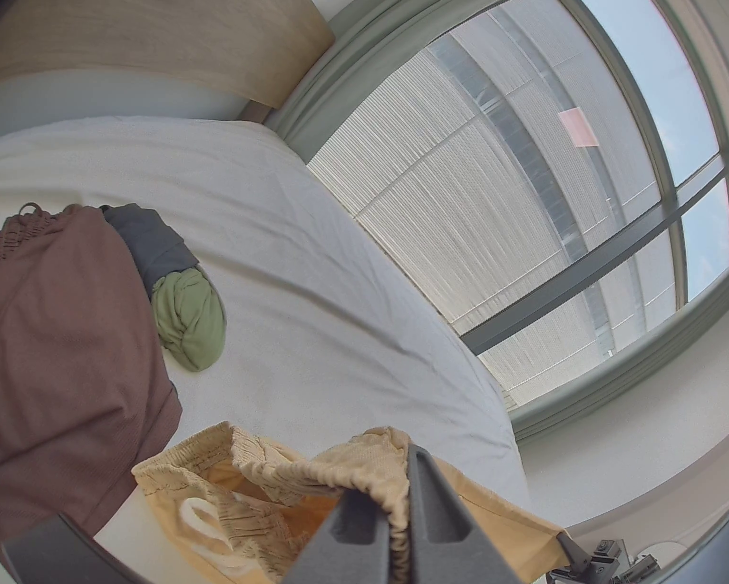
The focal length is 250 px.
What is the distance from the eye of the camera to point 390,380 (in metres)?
0.563

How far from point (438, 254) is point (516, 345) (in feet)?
2.506

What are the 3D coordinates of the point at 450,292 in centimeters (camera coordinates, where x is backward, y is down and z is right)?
(-137.2, 0.0, 49.4)

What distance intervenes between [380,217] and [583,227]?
1.145 m

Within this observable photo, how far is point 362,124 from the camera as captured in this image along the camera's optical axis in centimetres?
106.9

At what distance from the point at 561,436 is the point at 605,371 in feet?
2.073

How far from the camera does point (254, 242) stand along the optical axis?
496 mm

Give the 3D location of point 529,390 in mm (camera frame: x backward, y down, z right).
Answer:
(-1480, 713, 1213)

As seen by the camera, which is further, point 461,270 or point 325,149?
point 461,270

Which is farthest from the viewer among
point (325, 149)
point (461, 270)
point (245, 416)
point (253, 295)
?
point (461, 270)

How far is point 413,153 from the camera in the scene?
1088 millimetres

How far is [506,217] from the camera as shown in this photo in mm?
1134

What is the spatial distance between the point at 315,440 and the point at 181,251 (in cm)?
33.2

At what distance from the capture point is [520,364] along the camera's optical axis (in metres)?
1.399

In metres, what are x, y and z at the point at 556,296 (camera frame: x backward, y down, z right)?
(-1.131, 0.003, 1.056)

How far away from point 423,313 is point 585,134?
1269 mm

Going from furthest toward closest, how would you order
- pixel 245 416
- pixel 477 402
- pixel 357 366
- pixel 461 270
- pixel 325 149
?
pixel 461 270 > pixel 325 149 > pixel 477 402 > pixel 357 366 > pixel 245 416

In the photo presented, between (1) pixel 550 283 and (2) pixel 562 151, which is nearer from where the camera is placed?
(2) pixel 562 151

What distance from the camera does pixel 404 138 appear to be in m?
1.068

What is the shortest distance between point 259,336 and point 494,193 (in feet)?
4.003

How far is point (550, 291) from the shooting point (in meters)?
1.178

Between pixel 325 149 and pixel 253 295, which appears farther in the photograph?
pixel 325 149

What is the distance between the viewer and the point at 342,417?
1.291 ft
